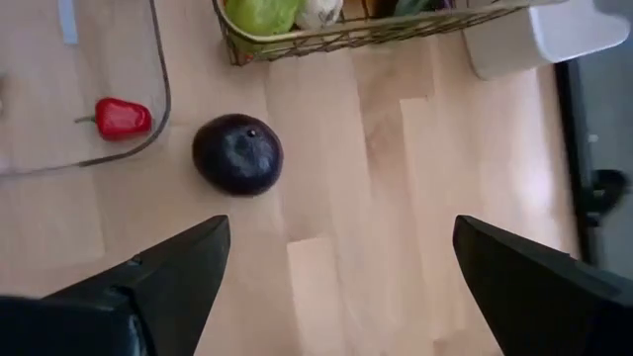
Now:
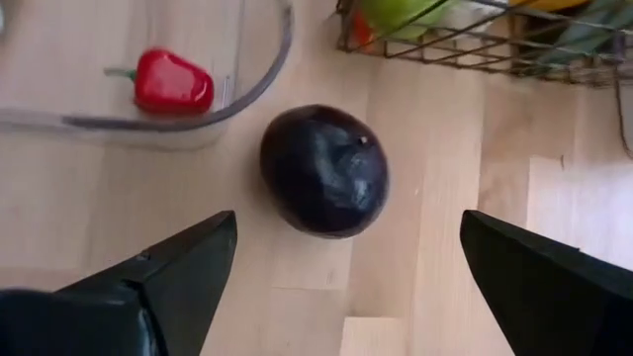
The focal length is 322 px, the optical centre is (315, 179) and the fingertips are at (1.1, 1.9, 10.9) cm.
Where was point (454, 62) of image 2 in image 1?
[324, 49]
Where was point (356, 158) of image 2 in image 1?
[253, 144]
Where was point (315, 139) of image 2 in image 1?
[225, 139]
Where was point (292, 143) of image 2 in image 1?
[210, 145]
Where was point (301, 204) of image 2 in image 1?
[225, 182]
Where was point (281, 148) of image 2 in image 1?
[204, 149]
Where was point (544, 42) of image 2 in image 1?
[386, 15]
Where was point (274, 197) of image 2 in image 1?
[208, 180]
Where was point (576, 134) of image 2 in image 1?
[433, 74]
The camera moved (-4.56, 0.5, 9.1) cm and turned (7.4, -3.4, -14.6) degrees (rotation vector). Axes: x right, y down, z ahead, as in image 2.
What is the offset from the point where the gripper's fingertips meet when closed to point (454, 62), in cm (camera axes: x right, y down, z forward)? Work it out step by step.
In image 1: (324, 49)
Lens distortion: small
With the camera's turn undone = (324, 49) rotated by (-7.4, 3.4, 14.6) degrees = (368, 103)
Disparity in x = 368 − 454 = -86 px
Pixels from centre = 368 − 315 = 53 px
Depth = (focal length × move right − pixels from centre × move ahead) ÷ disparity = (322 × (-4.56) − 53 × 9.1) ÷ (-86) = (-1468.32 − 482.3) ÷ (-86) = -1950.62 ÷ (-86) = 22.7 cm
Right of the camera = (x − centre x) × depth ÷ focal length = (454 − 315) × 22.7 ÷ 322 = 9.8 cm
Down from the camera = (y − centre y) × depth ÷ focal length = (62 − 179) × 22.7 ÷ 322 = -8.2 cm
From the fingertips = (right, down, depth) − fingertips = (9.8, -8.2, 22.7) − (1.1, 1.9, 10.9) = (8.7, -10.1, 11.8) cm
Between the fingers? no
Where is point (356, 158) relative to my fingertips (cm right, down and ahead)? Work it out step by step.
In image 1: (253, 144)
Lens distortion: small
With the camera's turn undone = (253, 144) rotated by (-7.4, 3.4, 14.6) degrees = (278, 174)
Disparity in x = 278 − 356 = -78 px
Pixels from centre = 278 − 315 = -37 px
Depth = (focal length × move right − pixels from centre × move ahead) ÷ disparity = (322 × (-4.56) − (-37) × 9.1) ÷ (-78) = (-1468.32 − (-336.7)) ÷ (-78) = -1131.62 ÷ (-78) = 14.5 cm
Right of the camera = (x − centre x) × depth ÷ focal length = (356 − 315) × 14.5 ÷ 322 = 1.8 cm
Down from the camera = (y − centre y) × depth ÷ focal length = (158 − 179) × 14.5 ÷ 322 = -0.9 cm
From the fingertips = (right, down, depth) − fingertips = (1.8, -0.9, 14.5) − (1.1, 1.9, 10.9) = (0.7, -2.8, 3.6) cm
Between the fingers? no
